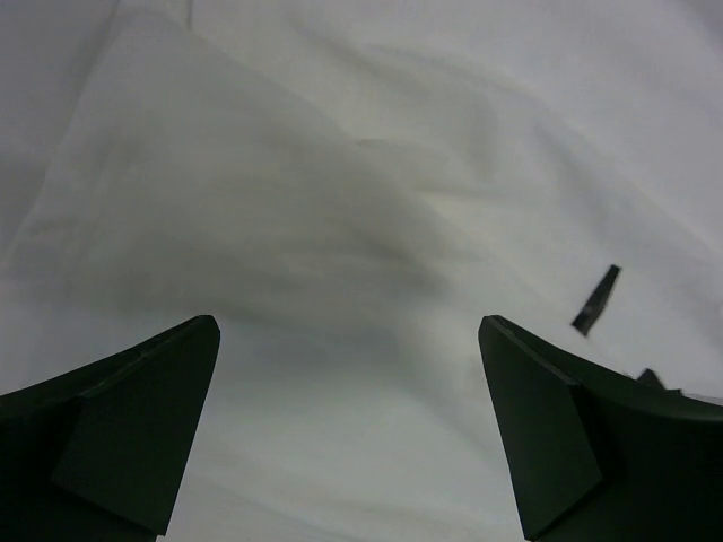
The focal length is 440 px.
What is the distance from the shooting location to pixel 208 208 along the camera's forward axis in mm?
163

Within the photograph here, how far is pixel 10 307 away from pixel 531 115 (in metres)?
0.211

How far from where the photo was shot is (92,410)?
8.3cm

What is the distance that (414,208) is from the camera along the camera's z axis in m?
0.174

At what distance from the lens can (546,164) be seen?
17.7 cm

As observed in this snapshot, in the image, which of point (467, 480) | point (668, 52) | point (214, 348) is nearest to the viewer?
point (214, 348)

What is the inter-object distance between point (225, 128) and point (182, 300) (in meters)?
0.067

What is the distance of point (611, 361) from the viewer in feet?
0.675

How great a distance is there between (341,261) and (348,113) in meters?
0.056

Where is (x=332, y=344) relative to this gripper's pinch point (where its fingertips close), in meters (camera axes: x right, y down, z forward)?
(-0.007, 0.012, 0.035)

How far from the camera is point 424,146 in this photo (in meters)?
0.169

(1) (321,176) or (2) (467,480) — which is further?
(2) (467,480)

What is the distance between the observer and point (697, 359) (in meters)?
0.213

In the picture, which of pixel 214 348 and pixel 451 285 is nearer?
pixel 214 348

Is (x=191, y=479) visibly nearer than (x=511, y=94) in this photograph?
No

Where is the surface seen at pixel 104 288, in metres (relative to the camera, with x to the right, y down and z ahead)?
(-0.098, 0.004, 0.165)

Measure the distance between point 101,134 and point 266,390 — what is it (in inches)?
4.49

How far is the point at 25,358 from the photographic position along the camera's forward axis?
0.168 metres

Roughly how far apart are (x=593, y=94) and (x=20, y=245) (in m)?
0.224

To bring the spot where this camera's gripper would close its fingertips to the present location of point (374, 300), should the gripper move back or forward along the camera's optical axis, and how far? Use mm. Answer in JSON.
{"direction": "forward", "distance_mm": 32}

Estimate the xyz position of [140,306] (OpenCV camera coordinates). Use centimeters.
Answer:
(-8.6, 1.1, 16.9)

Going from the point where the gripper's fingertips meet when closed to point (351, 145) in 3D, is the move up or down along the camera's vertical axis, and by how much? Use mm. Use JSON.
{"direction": "up", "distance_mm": 66}

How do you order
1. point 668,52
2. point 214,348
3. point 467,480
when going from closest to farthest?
point 214,348 < point 668,52 < point 467,480

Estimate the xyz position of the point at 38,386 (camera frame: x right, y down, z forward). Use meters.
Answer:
(-0.066, 0.022, 0.088)

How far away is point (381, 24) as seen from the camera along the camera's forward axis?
0.511 feet

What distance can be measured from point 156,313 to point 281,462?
0.085 metres

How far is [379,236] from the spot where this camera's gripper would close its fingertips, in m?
0.043
